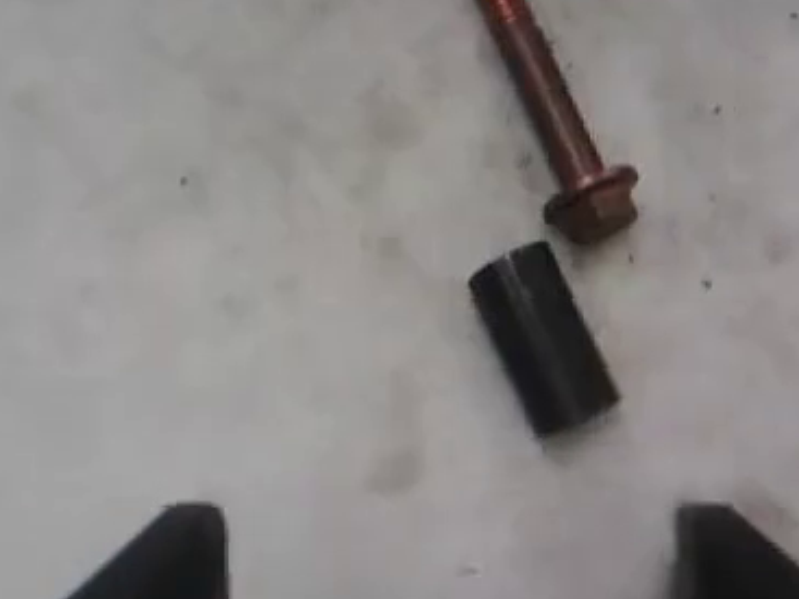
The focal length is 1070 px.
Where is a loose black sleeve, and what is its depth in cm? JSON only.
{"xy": [543, 340], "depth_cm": 21.2}
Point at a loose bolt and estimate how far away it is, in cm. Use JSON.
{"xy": [541, 70], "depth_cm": 23.0}
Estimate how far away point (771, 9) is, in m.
0.253
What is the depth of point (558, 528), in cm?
21.6
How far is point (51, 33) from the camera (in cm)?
22.8
